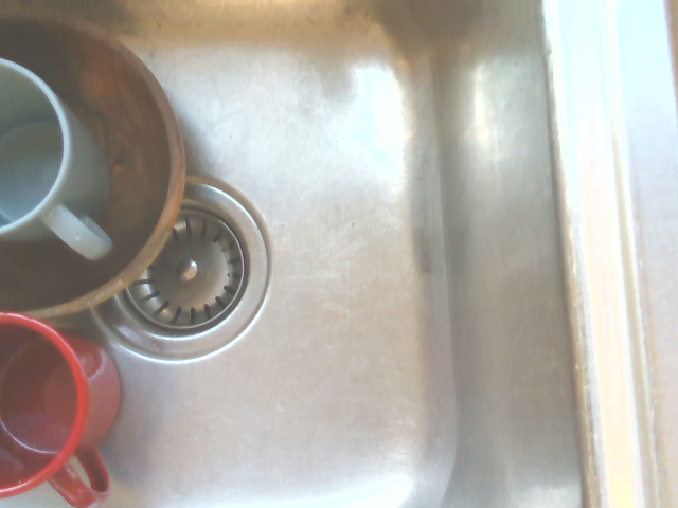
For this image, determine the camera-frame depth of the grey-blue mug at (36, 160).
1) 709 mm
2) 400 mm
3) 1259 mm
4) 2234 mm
2
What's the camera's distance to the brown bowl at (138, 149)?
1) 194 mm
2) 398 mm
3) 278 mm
2
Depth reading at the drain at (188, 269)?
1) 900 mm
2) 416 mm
2
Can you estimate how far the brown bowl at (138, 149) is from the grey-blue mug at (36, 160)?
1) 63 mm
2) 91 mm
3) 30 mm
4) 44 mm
1
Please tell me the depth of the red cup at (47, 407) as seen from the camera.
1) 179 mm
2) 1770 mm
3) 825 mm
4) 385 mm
4
